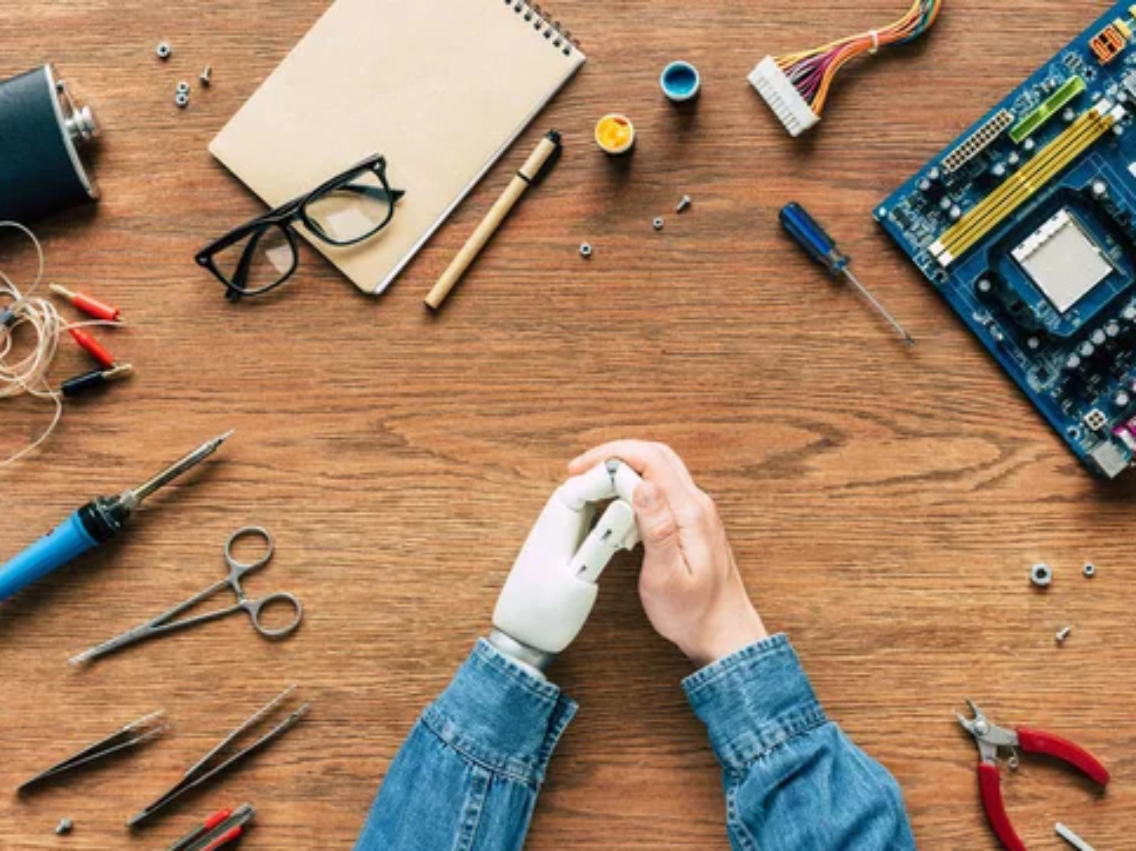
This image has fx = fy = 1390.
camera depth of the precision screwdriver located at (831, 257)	0.928 m.
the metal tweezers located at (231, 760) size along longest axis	0.147 m.
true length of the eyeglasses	0.132 m.
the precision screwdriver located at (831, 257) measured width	0.017 m.
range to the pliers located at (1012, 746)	0.936 m.
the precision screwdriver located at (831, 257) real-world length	0.125 m.
